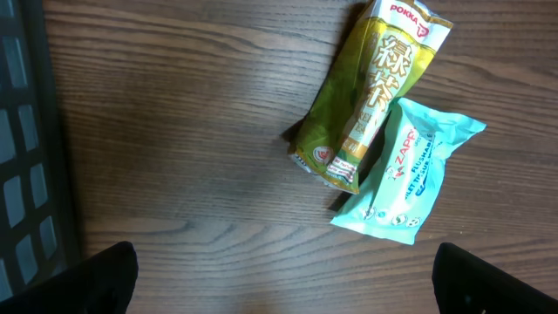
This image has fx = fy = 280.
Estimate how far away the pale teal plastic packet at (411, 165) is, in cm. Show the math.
Physical size ≈ 11.6 cm
Endpoints: (375, 236), (440, 112)
Size in pixels = √((440 − 375)² + (236 − 112)²) = 140 px
Depth = focal length × physical size ÷ size in pixels = 280 × 11.6 ÷ 140 = 23.2 cm
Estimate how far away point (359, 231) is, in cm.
24.6
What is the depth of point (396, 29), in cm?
17.3
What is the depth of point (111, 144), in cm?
22.3
